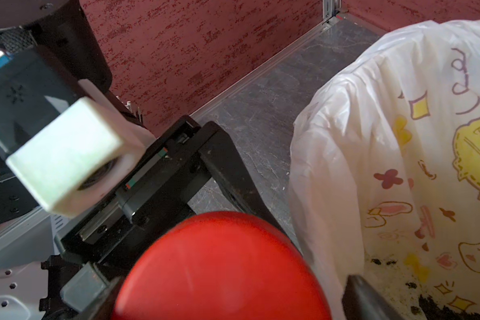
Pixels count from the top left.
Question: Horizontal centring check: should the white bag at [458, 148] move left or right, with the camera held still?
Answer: left

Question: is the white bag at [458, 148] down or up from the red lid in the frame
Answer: up

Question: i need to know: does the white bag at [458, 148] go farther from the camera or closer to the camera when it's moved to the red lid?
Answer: closer

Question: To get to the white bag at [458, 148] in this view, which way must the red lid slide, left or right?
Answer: right

